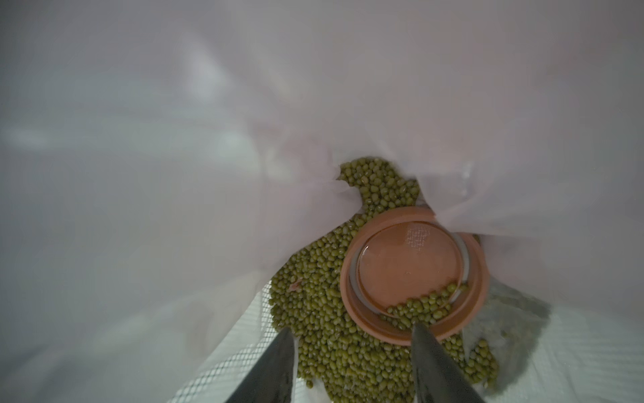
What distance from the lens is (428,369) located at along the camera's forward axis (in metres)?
0.070

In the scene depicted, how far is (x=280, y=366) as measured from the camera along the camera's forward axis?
79mm

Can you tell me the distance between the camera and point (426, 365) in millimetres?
71

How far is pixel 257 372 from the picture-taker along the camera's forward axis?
71mm

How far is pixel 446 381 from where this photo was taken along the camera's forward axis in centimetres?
6.2

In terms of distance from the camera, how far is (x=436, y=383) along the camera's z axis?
0.210ft

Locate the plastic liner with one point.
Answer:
[174, 174]

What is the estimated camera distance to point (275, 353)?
0.255 ft

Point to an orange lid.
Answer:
(411, 268)

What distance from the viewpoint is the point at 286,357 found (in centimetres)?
8.6
